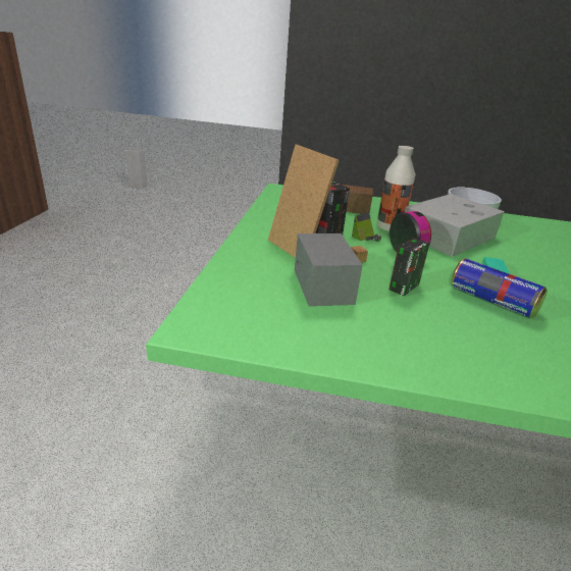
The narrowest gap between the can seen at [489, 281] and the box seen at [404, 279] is 0.048 meters.
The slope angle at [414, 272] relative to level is 89 degrees.
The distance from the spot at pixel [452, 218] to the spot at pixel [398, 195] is 0.119 meters.
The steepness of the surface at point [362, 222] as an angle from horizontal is 61 degrees.
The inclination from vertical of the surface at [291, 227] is 15 degrees.
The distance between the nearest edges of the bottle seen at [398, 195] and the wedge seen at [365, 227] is 0.047 meters.
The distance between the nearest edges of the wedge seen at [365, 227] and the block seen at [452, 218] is 0.063 meters.
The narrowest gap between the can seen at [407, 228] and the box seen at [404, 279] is 0.065 meters.
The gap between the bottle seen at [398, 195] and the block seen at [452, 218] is 0.010 meters.
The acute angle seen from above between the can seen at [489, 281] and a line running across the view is 42 degrees.
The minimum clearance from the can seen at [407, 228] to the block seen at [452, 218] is 0.049 meters.
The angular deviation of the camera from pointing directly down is 60 degrees.
